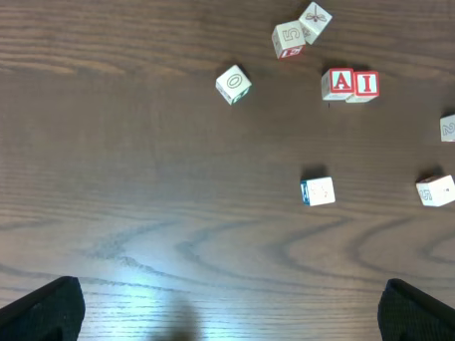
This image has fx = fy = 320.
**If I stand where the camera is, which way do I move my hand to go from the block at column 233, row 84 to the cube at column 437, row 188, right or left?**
right

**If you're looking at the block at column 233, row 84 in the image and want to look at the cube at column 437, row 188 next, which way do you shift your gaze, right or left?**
right

